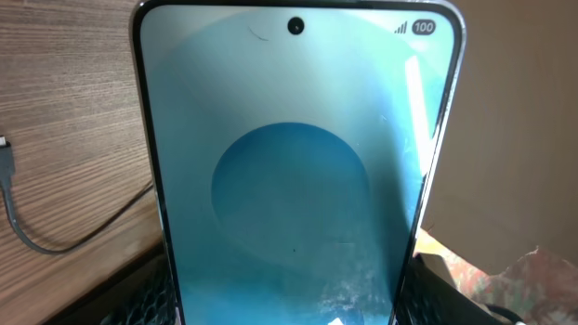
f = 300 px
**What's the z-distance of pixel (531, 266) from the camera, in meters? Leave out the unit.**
2.135

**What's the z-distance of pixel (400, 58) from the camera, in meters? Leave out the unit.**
0.064

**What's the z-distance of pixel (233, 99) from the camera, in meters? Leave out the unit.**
0.068

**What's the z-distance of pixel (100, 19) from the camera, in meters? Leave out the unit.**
0.180

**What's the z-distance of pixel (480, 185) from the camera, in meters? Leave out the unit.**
0.780

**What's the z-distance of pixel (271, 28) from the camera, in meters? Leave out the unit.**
0.062

